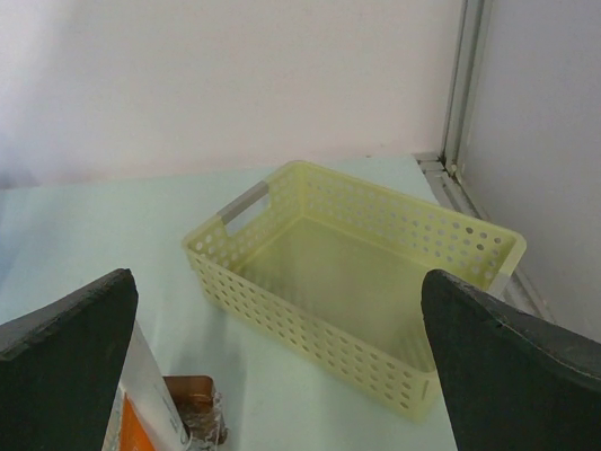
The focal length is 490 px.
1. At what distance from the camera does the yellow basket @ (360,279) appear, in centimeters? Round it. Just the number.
55
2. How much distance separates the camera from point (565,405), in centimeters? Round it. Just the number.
8
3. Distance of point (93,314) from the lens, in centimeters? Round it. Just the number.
11
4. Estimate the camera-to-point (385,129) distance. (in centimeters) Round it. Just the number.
79
